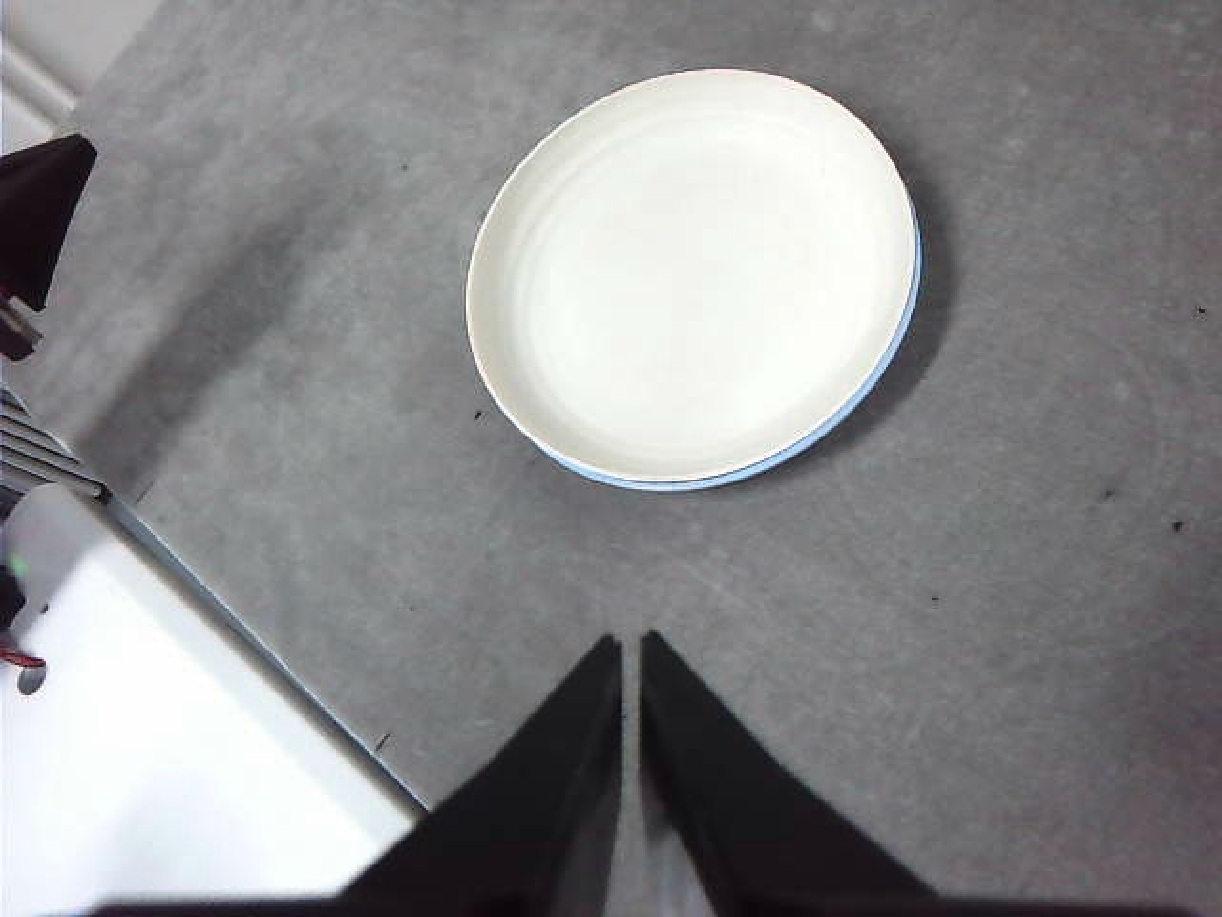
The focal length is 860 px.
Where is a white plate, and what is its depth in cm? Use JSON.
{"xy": [695, 270], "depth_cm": 40.8}
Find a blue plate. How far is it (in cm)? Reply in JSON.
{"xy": [764, 325], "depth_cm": 38.3}
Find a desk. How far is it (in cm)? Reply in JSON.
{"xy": [991, 631], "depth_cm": 31.5}
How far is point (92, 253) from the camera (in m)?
0.587
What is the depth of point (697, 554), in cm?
36.6
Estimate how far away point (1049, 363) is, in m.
0.342
